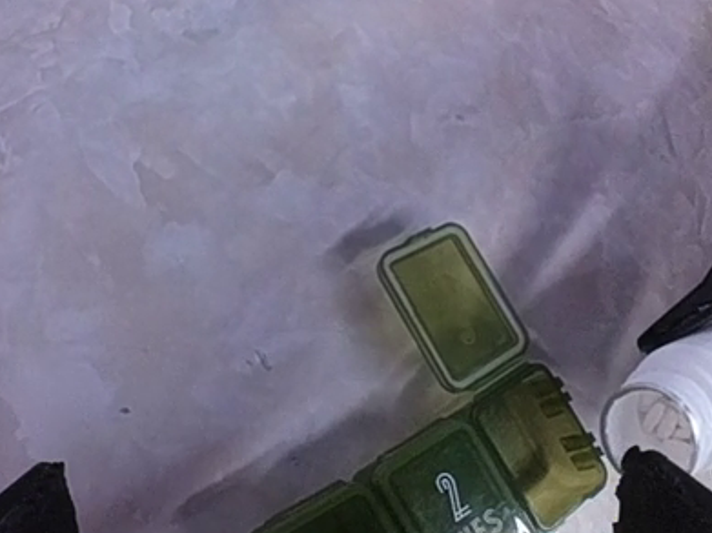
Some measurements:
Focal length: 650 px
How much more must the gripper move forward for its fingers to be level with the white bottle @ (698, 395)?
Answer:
About 0.021 meters
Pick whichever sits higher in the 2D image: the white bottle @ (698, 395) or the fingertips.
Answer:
The white bottle @ (698, 395)
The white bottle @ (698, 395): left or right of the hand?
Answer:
Right
